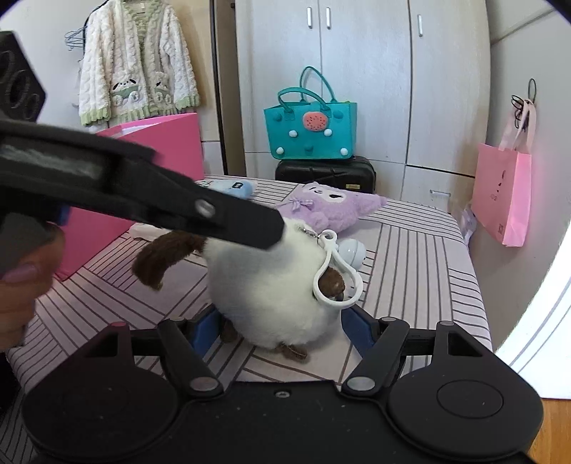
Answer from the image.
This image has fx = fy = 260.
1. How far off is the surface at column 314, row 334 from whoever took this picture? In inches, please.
approx. 5.0 inches
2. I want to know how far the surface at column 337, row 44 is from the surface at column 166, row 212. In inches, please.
approx. 41.9 inches
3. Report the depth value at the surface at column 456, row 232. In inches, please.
approx. 10.4 inches
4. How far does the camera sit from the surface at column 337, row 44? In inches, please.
approx. 30.5 inches
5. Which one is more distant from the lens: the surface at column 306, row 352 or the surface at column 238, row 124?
the surface at column 238, row 124
